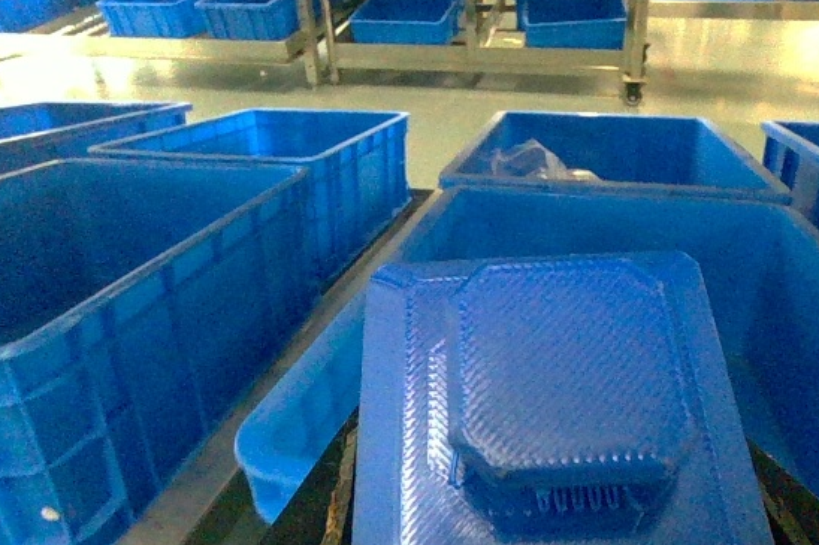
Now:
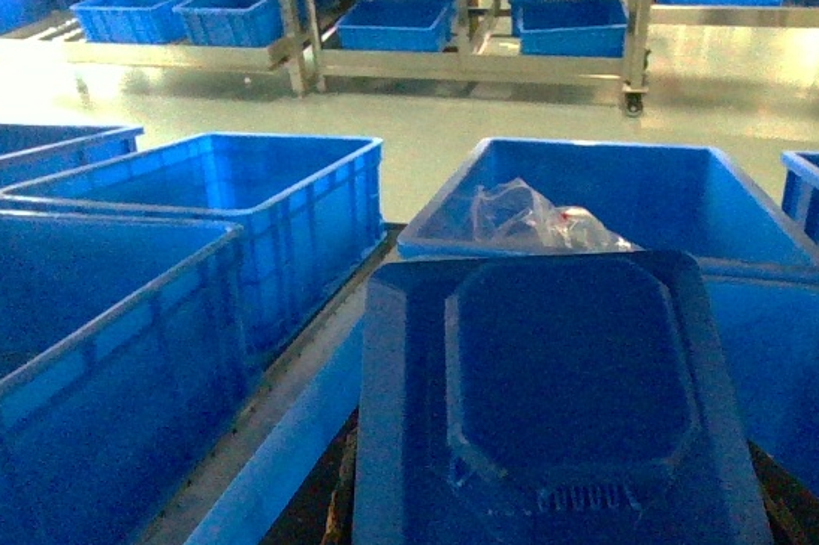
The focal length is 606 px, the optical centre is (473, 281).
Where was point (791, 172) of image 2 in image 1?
[769, 137]
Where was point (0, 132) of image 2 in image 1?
[60, 108]
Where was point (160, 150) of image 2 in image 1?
[213, 121]
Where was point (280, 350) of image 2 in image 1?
[331, 281]
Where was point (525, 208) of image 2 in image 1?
[537, 167]
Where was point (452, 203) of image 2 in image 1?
[475, 161]
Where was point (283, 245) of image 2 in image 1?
[334, 192]
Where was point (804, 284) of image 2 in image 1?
[765, 202]
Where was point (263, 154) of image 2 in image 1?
[301, 127]
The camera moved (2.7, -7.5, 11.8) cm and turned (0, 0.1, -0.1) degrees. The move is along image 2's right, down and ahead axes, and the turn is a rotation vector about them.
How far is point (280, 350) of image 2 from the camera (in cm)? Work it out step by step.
Same point in image 1: (331, 281)
Lens distortion: small
Corrected for the turn = (331, 281) rotated by (0, -0.1, 0.1) degrees = (330, 281)
Disparity in y = 281 − 350 = -69 px
Pixels from centre = 281 − 281 = 0 px
Depth = (focal length × move down − pixels from centre × move ahead) ÷ disparity = (606 × (-7.5) − 0 × 11.8) ÷ (-69) = (-4545 − 0) ÷ (-69) = -4545 ÷ (-69) = 65.9 cm
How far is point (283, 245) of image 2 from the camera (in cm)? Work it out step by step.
Same point in image 1: (334, 192)
Lens distortion: small
Corrected for the turn = (334, 192) rotated by (0, -0.1, 0.1) degrees = (333, 192)
Disparity in y = 192 − 245 = -53 px
Pixels from centre = 192 − 281 = -89 px
Depth = (focal length × move down − pixels from centre × move ahead) ÷ disparity = (606 × (-7.5) − (-89) × 11.8) ÷ (-53) = (-4545 − (-1050.2)) ÷ (-53) = -3494.8 ÷ (-53) = 65.9 cm
